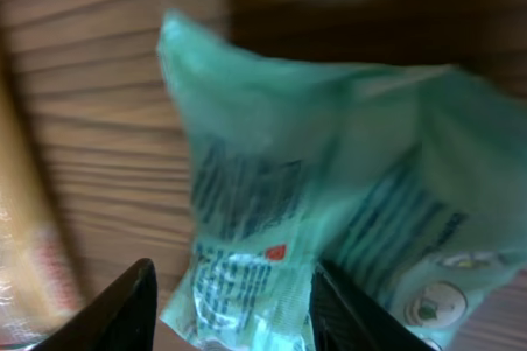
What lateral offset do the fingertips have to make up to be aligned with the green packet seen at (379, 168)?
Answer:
Should be 3 cm to the right.
